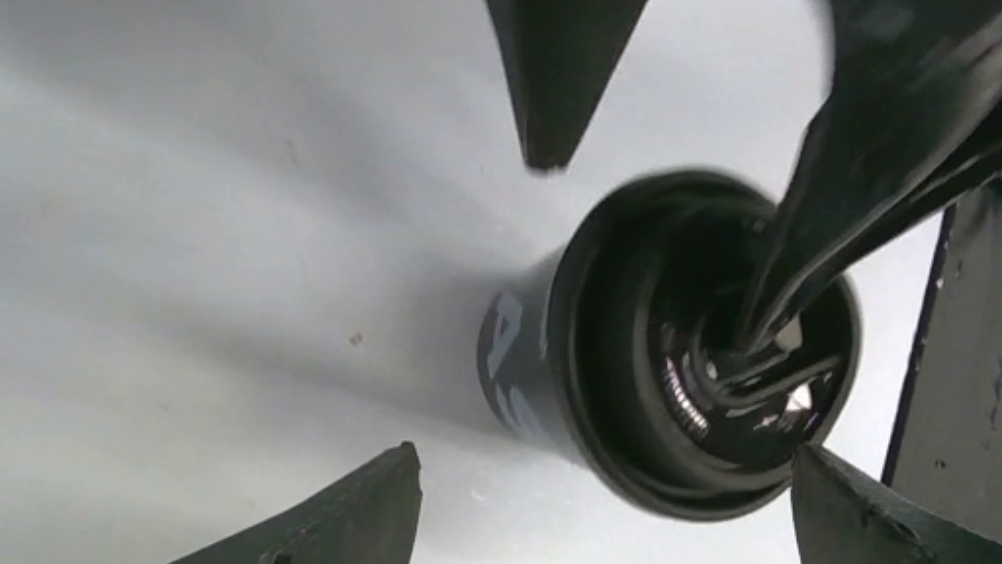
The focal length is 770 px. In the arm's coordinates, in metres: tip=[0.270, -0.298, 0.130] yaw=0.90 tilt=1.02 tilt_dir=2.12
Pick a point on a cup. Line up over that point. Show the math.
Cup: at (566, 361)
Where the gripper would land: (432, 447)
Offset right in the picture ≈ 0.004 m
Offset up in the picture ≈ 0.022 m
Picture right, in the arm's axes = (cos(yaw), sin(yaw)) = (cos(0.90), sin(0.90)) = (0.622, 0.783)
Picture up, in the arm's axes = (-sin(yaw), cos(yaw)) = (-0.783, 0.622)
Move = offset right × picture right + offset up × picture up = 0.004 × (0.622, 0.783) + 0.022 × (-0.783, 0.622) = (-0.015, 0.017) m
Target = tip + move = (0.270, -0.298) + (-0.015, 0.017) = (0.255, -0.281) m
Distance to move = √((-0.015)² + 0.017²) = 0.023 m
Lined up before moving (within 0.02 m)? 0.023 ≥ 0.02, so no
